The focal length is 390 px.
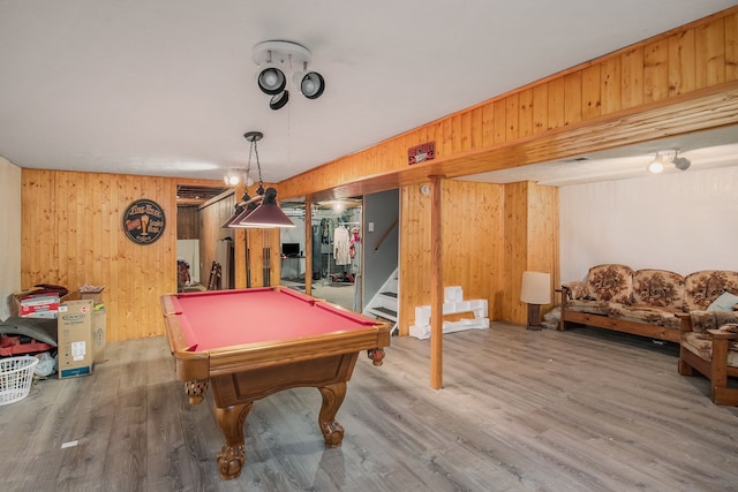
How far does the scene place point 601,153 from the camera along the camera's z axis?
14.5 ft

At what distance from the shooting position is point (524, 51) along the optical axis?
2113 millimetres

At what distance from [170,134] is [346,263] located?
8.79m

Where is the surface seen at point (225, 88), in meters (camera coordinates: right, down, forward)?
(-0.96, -1.05, 2.59)

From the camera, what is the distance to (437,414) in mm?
3367

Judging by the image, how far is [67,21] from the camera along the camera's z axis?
5.80ft

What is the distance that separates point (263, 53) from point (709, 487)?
3613 mm

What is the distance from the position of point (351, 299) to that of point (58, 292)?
5.79 meters

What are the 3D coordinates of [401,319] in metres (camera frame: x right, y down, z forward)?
(0.51, 1.15, 6.07)

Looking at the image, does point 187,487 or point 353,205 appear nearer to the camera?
point 187,487

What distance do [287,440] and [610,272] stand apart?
226 inches

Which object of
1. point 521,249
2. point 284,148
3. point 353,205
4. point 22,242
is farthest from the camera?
point 353,205

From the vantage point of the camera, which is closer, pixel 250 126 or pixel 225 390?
pixel 225 390

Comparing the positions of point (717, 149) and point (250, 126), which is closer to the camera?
point (250, 126)

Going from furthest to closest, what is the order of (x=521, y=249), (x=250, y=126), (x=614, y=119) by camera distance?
(x=521, y=249) > (x=250, y=126) > (x=614, y=119)

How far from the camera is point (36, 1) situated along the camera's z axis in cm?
161

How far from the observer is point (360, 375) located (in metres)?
4.35

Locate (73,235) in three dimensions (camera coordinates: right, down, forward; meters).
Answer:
(-4.27, -0.15, 5.61)

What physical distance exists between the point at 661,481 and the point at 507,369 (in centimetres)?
207

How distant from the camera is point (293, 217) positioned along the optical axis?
13.0 meters

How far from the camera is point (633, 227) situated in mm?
6273

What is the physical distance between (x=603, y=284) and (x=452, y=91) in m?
5.16

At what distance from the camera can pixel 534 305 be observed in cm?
651
